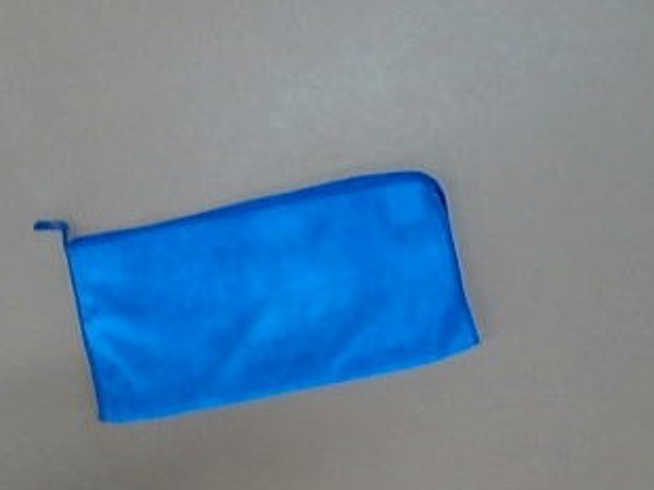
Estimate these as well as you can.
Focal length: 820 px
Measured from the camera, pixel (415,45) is 62.8 centimetres away.
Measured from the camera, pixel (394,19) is 62.4 centimetres away.
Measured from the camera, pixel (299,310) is 63.1 centimetres away.
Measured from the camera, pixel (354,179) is 62.9 centimetres away.
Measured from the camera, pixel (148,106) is 61.8 centimetres away.
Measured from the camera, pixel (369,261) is 63.2 centimetres away.
